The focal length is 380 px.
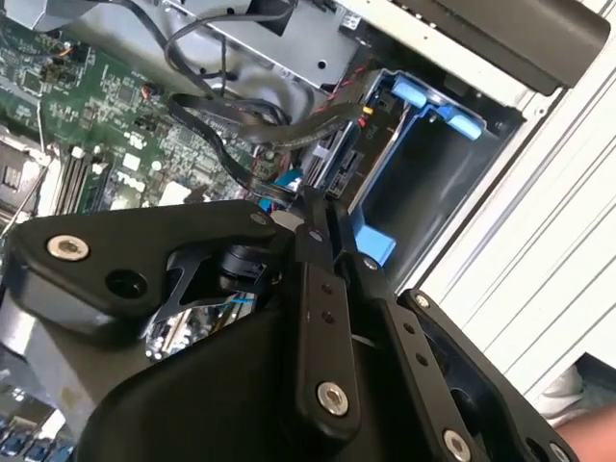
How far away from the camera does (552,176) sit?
0.339 metres

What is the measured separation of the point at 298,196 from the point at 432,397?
0.311 feet

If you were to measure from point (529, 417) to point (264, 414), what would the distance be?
62mm

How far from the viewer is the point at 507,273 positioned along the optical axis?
1.239ft

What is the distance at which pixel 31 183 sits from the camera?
35.4 centimetres

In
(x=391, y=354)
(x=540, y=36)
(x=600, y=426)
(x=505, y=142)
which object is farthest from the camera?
(x=600, y=426)

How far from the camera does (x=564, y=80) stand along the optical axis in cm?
16.1

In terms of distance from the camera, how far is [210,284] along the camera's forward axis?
0.106 metres

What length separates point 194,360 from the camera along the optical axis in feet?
0.224

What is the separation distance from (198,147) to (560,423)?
2.219 feet

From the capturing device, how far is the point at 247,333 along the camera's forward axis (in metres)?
0.080

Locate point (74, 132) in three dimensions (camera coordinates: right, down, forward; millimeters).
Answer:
(-207, -86, 336)

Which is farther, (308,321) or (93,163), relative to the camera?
(93,163)

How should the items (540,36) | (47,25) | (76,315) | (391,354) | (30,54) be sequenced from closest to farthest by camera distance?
(76,315)
(391,354)
(540,36)
(47,25)
(30,54)

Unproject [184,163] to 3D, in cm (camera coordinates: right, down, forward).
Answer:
(-10.9, -5.9, 34.0)

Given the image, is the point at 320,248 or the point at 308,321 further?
the point at 320,248

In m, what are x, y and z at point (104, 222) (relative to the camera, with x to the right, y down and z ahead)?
(-0.043, -0.001, 0.081)

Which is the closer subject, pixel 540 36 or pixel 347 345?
pixel 347 345

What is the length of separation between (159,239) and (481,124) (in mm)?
161

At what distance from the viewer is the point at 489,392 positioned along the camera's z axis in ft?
0.296

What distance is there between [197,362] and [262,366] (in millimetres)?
13

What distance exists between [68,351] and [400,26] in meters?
0.163

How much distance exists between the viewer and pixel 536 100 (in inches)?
6.58
